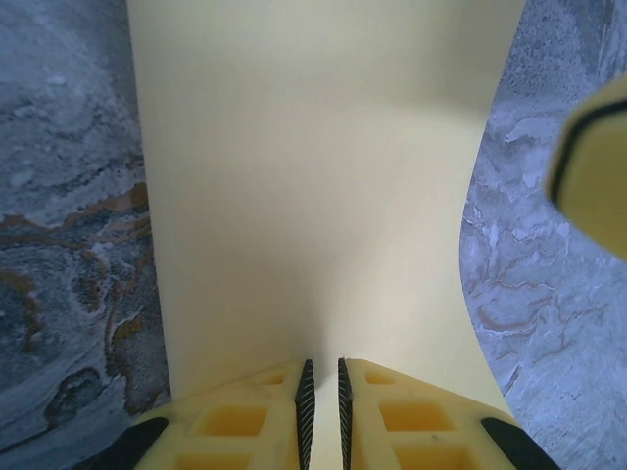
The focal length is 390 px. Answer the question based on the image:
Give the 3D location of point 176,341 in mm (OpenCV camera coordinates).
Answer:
(-28, 21, 76)

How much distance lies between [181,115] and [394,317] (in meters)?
0.08

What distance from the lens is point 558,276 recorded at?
17.7 cm

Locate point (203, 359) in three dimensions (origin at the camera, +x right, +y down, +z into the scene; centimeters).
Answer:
(-2.4, 2.6, 7.9)

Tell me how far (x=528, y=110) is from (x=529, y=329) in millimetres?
93

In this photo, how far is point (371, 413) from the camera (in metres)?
0.07

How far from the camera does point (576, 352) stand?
206 millimetres

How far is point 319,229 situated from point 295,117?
26 mm

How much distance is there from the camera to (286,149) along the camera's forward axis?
8.1 centimetres

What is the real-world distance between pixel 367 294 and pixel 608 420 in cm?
27.4

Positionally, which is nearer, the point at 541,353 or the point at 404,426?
the point at 404,426

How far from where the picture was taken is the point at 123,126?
0.06 m

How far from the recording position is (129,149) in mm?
64

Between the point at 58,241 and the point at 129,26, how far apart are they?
36mm

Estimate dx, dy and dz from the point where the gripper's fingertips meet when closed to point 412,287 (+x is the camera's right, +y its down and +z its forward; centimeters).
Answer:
(2.6, -2.0, 1.9)

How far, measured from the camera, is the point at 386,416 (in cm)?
7.0

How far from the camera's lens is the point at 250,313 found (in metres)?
0.08

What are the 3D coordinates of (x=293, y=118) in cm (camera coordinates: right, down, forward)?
(-0.5, -2.4, 8.0)

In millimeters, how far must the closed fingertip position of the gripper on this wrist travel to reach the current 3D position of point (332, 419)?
18

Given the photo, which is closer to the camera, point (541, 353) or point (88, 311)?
point (88, 311)

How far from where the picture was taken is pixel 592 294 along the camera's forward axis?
20.7 centimetres

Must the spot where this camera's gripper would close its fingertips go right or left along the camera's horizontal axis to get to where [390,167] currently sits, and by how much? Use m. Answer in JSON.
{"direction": "right", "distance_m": 0.017}

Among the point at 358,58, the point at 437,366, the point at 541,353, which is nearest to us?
the point at 358,58

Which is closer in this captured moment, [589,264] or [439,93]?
[439,93]

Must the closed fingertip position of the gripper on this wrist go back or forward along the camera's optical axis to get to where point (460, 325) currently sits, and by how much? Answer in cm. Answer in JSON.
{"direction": "forward", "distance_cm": 3.9}

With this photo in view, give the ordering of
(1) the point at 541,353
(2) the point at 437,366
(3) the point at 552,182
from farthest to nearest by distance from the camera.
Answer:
(1) the point at 541,353 → (2) the point at 437,366 → (3) the point at 552,182

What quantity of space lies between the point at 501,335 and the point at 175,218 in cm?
13.5
